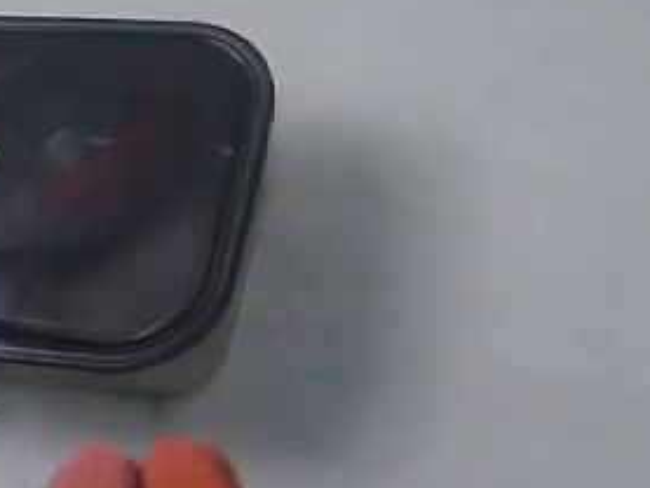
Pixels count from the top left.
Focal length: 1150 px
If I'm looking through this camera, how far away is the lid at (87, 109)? 0.416 m.
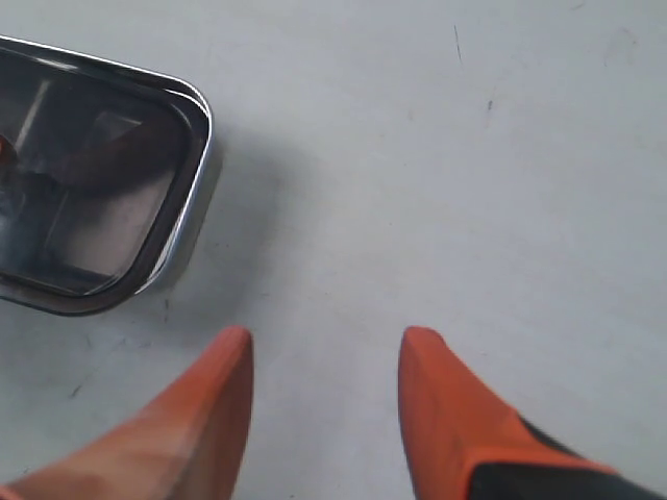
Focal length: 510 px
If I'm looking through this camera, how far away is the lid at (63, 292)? 0.315 m.
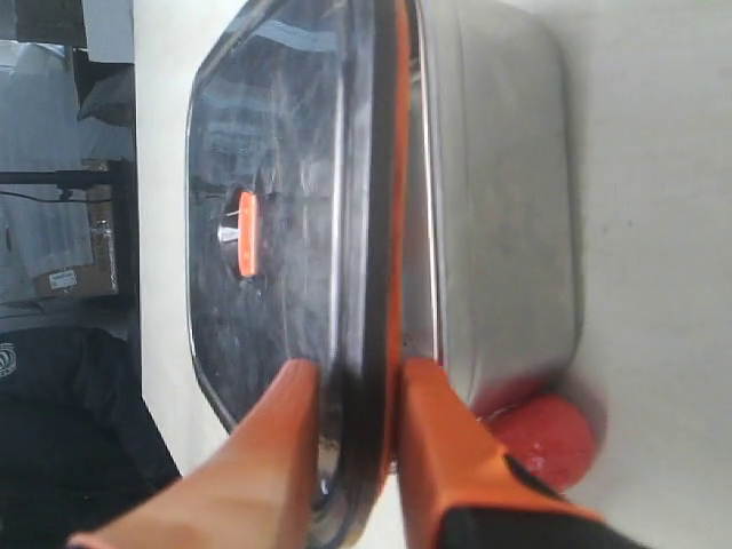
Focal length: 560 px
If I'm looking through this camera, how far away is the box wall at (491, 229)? 0.154 m.
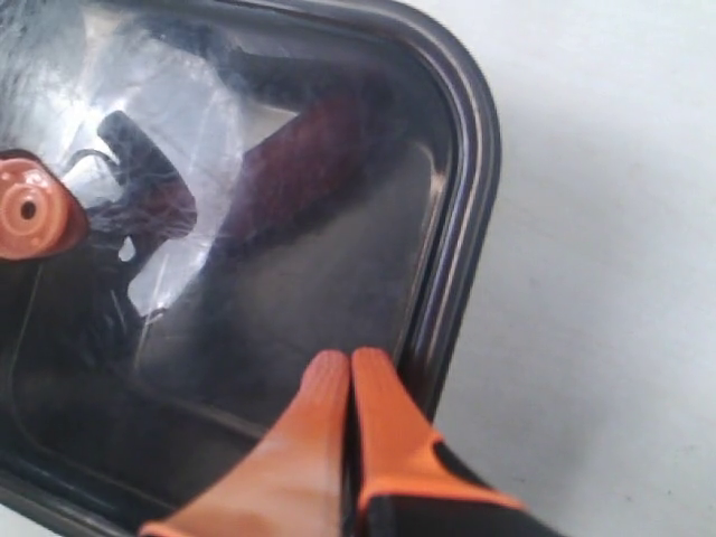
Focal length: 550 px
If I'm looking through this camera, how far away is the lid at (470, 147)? 0.126 m.
